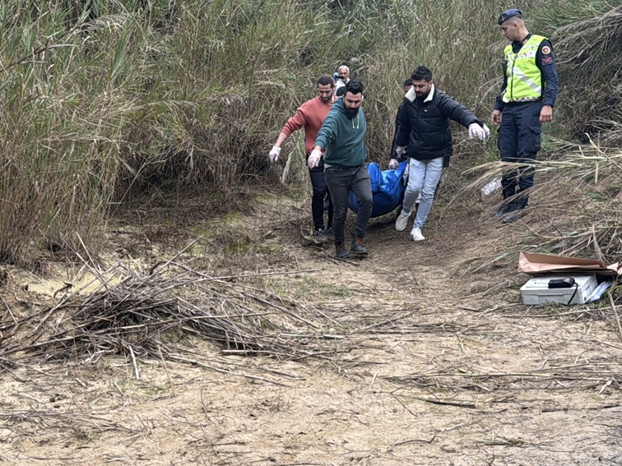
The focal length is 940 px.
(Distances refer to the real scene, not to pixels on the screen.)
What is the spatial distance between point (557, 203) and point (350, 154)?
1.84 metres

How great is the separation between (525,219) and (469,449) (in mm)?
4444

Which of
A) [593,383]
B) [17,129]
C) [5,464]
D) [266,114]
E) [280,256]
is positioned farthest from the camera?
[266,114]

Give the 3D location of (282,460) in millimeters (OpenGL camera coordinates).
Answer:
(-114, -907, -3751)

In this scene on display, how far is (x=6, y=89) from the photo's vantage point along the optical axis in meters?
5.75

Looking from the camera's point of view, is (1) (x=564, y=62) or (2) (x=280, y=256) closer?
(2) (x=280, y=256)

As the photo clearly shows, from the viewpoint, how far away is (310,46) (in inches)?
425

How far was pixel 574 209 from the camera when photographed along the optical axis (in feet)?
23.8

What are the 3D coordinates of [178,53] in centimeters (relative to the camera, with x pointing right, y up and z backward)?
(-134, 182, -937)

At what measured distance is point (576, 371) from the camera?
4.76m

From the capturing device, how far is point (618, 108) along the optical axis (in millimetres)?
9346

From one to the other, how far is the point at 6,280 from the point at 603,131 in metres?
6.19

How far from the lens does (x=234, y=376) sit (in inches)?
189

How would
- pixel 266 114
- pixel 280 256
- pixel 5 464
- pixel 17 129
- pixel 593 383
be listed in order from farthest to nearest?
pixel 266 114
pixel 280 256
pixel 17 129
pixel 593 383
pixel 5 464

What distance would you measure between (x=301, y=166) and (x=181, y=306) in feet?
14.9

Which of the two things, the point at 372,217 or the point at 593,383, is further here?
the point at 372,217

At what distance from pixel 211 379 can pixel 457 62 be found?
6.74 m

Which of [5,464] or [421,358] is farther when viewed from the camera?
[421,358]

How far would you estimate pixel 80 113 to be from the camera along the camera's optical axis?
6.65 meters

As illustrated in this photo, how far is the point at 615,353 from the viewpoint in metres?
4.99

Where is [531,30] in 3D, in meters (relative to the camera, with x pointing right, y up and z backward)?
(2.39, 2.20, -10.31)

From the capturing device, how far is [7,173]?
5.77 meters

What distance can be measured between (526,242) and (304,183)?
339 centimetres
